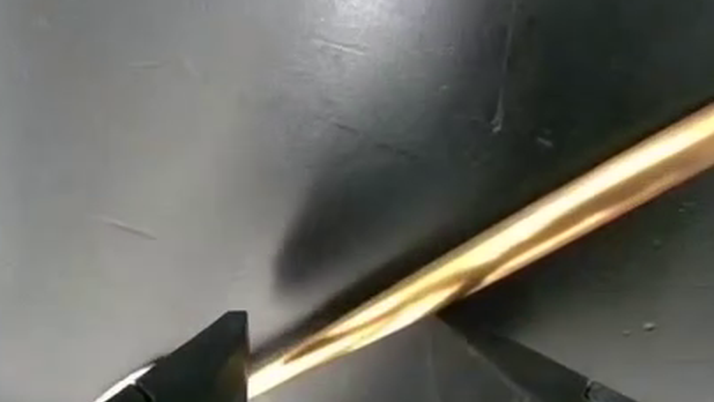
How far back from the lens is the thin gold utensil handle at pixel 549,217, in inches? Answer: About 3.8 inches
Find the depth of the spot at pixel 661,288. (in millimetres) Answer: About 97 millimetres
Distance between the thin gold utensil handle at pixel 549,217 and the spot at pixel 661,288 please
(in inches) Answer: About 0.9 inches
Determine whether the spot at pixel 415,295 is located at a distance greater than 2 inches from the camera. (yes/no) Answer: Yes
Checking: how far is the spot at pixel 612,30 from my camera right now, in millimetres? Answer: About 86 millimetres
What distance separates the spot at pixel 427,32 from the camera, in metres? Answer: About 0.091 metres
